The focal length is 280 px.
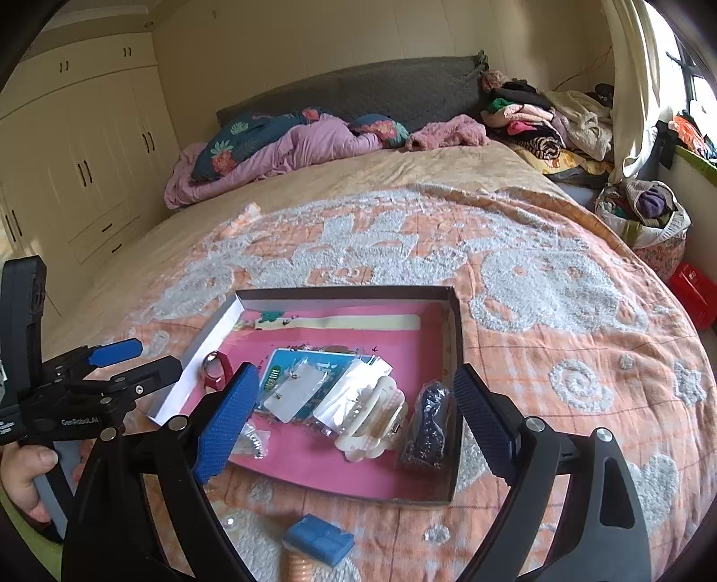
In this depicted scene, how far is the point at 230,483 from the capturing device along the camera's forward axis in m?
0.189

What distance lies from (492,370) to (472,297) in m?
0.113

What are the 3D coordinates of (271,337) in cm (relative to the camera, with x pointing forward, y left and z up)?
(33.6, 10.7, -5.5)

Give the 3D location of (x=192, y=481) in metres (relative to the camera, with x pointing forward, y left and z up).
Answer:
(0.049, 0.042, -0.048)

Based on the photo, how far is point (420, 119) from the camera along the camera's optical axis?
1.551 m

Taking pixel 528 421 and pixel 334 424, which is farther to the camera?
pixel 334 424

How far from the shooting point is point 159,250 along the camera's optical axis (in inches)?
33.28

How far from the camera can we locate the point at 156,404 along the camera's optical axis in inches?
8.97

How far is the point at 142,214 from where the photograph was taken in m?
1.861

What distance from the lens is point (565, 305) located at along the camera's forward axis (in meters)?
0.274

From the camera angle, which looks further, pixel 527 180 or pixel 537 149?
pixel 537 149

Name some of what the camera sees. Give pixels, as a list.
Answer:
- clear bag (426, 425)
- small blue plastic box (318, 541)

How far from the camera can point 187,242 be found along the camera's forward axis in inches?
31.00

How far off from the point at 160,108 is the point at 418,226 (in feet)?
9.956

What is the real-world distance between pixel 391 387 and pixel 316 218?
0.511 meters

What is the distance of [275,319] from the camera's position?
1.198ft

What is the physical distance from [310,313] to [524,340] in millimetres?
263

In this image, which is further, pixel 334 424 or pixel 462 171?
pixel 462 171
